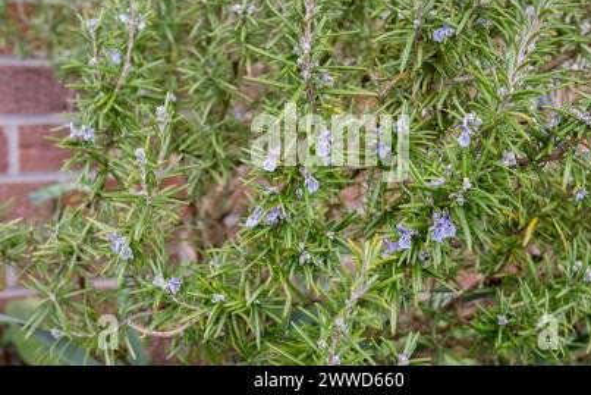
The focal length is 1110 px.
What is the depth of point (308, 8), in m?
0.998
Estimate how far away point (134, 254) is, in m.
1.060
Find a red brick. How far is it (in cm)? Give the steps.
Pixel: (40, 149)
Edge pixels: (21, 127), (56, 169)
Apparent span = √((56 − 21)² + (169 − 127)²) = 55 px
Actual span ≈ 7.8 cm
Distance from the camera = focal length × actual span ÷ apparent span = 1110 × 7.8 ÷ 55 = 157.4 cm
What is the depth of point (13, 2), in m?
1.497
